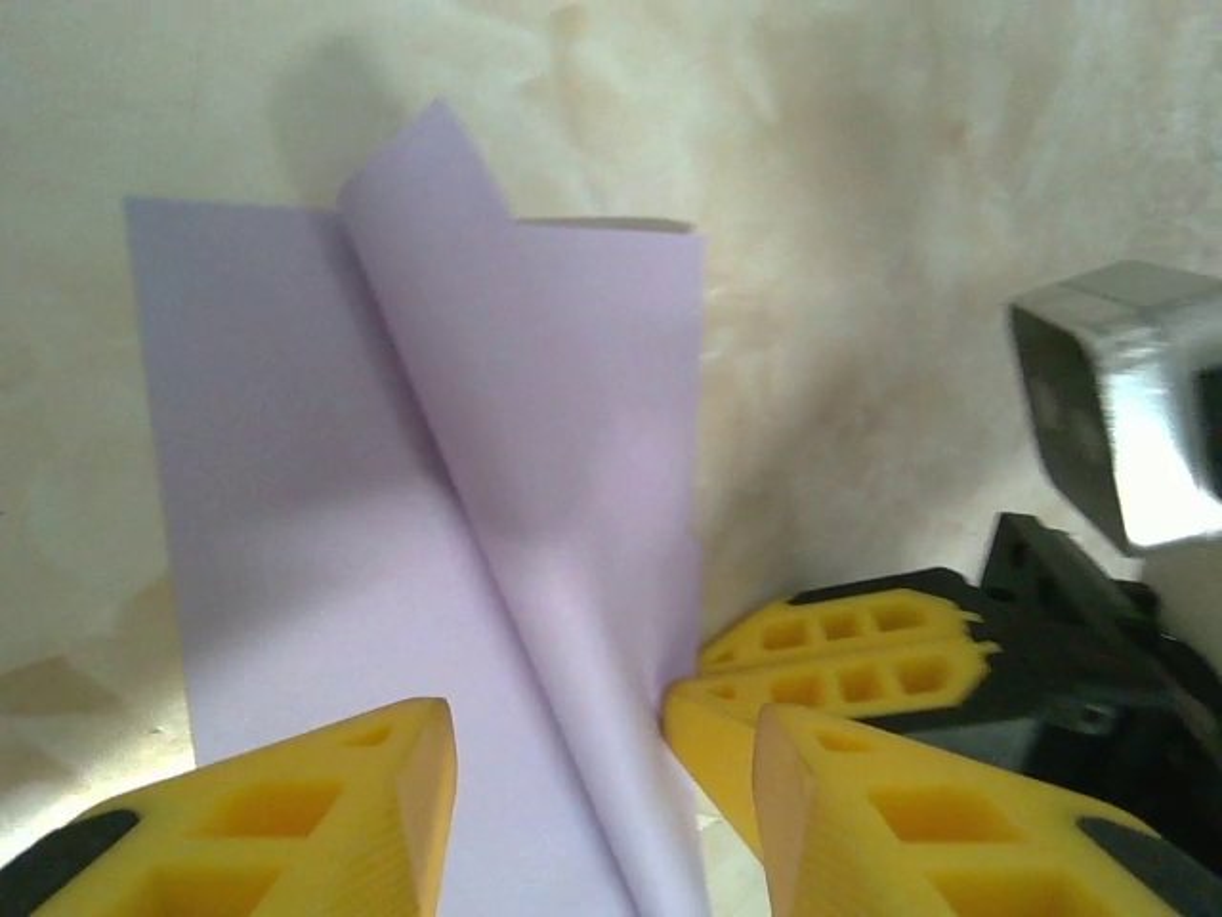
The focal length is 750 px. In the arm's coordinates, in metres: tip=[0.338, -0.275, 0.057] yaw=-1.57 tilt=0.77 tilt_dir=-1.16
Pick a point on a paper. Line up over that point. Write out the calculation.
Paper: at (325, 497)
Spot straight below the gripper: (435, 637)
Offset right in the image: about -0.017 m
Offset up in the image: about 0.026 m
Image right, in the arm's axes = (cos(yaw), sin(yaw)) = (cos(-1.57), sin(-1.57)) = (0.001, -1.000)
Image up, in the arm's axes = (-sin(yaw), cos(yaw)) = (1.000, 0.001)
Move = offset right * image right + offset up * image up = -0.017 * (0.001, -1.000) + 0.026 * (1.000, 0.001) = (0.026, 0.017) m
New position = tip + move = (0.338, -0.275) + (0.026, 0.017) = (0.364, -0.258) m
Length of the move = sqrt(0.026^2 + 0.017^2) = 0.031 m
Lined up before the move (within 0.02 m)? 0.031 >= 0.02, so no
